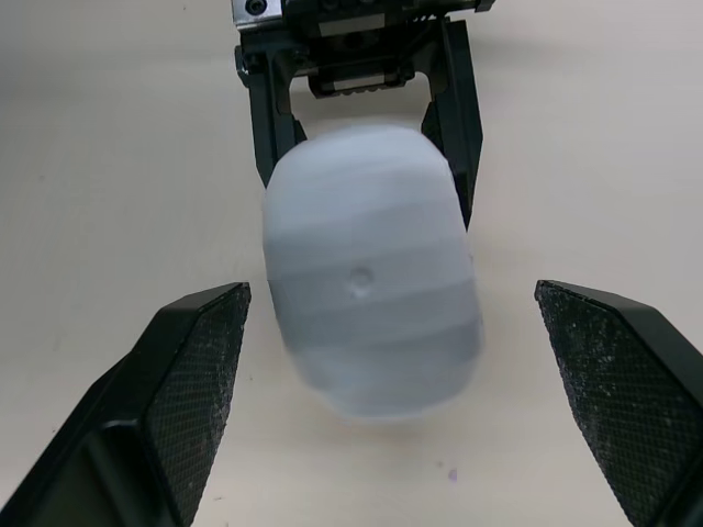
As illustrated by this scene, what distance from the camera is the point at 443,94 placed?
5.41 inches

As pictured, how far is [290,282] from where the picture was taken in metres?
0.101

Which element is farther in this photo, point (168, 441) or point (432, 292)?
point (432, 292)

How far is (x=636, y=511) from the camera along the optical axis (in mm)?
66

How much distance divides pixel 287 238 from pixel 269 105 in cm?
6.7

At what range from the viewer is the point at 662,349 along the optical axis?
6.5 cm

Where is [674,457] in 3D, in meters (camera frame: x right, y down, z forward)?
(0.045, 0.027, 0.060)

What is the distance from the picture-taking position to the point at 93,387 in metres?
0.061

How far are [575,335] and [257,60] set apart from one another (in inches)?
4.88

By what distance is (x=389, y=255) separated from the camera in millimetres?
96

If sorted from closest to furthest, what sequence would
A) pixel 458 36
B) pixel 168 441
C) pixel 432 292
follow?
pixel 168 441
pixel 432 292
pixel 458 36

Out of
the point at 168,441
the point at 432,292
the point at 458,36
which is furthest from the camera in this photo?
the point at 458,36

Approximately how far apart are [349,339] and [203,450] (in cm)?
3.8

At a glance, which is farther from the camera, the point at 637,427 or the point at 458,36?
the point at 458,36

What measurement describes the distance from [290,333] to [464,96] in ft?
0.305

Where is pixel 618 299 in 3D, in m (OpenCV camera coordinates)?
(0.049, 0.006, 0.079)

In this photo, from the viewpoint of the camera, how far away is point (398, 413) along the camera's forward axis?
98 millimetres

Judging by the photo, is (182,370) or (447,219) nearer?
(182,370)

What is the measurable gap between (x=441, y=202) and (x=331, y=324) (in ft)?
0.125

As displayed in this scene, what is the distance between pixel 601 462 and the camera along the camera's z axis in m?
0.077

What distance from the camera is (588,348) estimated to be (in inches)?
3.14

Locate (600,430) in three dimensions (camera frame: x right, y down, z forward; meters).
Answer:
(0.045, 0.030, 0.077)

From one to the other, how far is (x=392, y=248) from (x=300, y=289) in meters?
0.023
